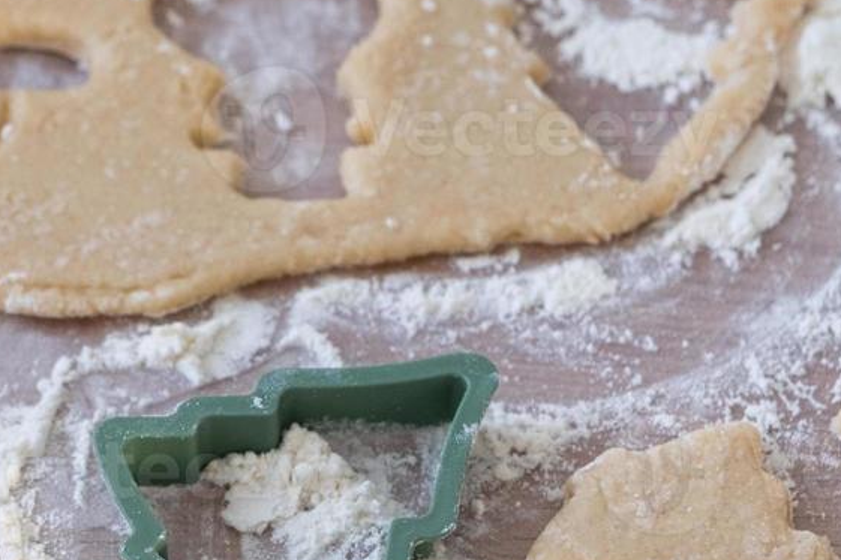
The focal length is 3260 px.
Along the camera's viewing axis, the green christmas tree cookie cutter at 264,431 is 0.510 m out.
